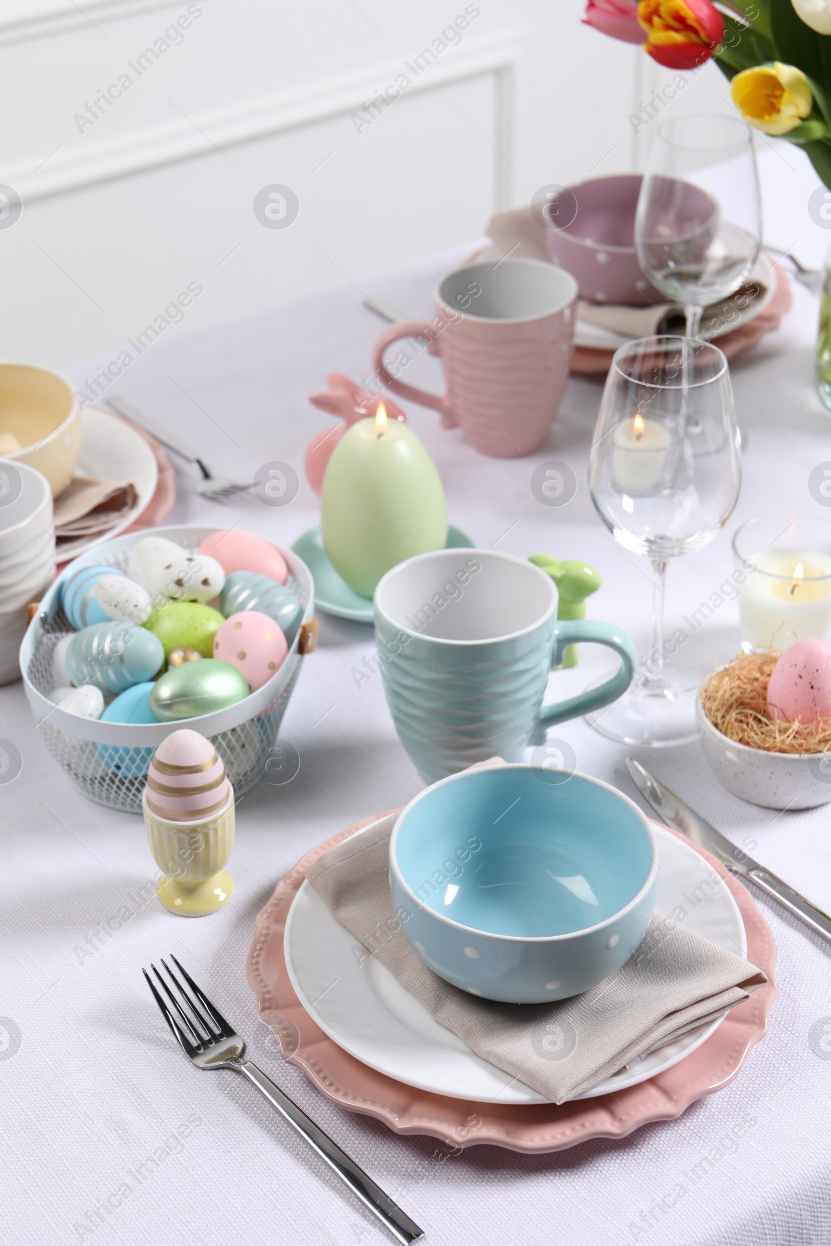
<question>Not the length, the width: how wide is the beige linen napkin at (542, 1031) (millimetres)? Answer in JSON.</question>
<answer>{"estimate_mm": 108}</answer>
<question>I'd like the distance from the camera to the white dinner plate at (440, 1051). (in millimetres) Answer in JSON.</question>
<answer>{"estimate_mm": 931}</answer>
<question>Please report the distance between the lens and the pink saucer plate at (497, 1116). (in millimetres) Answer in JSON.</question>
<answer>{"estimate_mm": 904}</answer>
